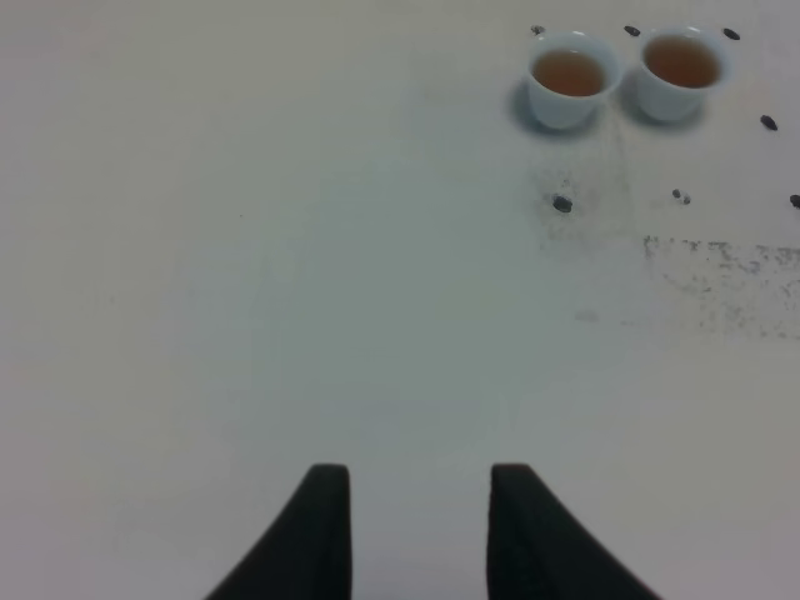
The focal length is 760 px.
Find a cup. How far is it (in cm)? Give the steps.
Pixel: (559, 111)
Endpoints: (574, 31), (574, 125)
Apparent size = 125 - 31 = 94 px
Actual size ≈ 5.4 cm
Distance = focal length * actual size / apparent size = 760 * 5.4 / 94 = 43.7 cm
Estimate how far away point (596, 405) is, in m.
0.381
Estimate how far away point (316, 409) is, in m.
0.368
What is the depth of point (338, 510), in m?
0.103
